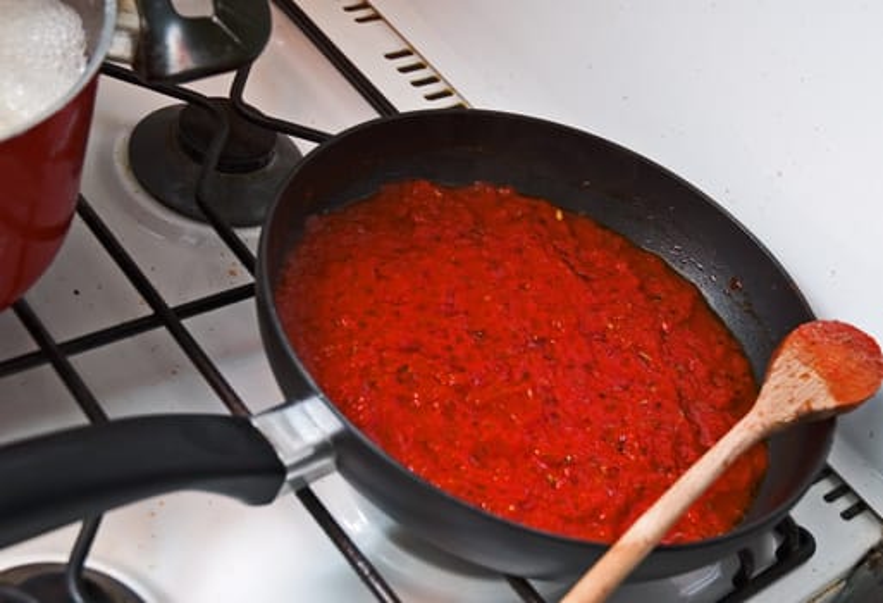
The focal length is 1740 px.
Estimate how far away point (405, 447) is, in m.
0.696
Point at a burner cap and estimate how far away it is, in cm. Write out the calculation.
Pixel: (233, 174)
Edge pixels: (129, 143), (286, 180)
Size in pixels = √((286 − 129)² + (180 − 143)²) = 161 px
True size ≈ 7.6 cm
Depth = focal length × true size / size in pixels = 1740 × 7.6 / 161 = 82.1 cm
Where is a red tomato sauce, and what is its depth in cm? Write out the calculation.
Pixel: (518, 357)
Edge pixels: (295, 250), (763, 471)
Size in pixels = √((763 − 295)² + (471 − 250)²) = 518 px
True size ≈ 22.3 cm
Depth = focal length × true size / size in pixels = 1740 × 22.3 / 518 = 74.9 cm
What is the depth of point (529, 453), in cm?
70.7
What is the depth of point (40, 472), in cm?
57.6
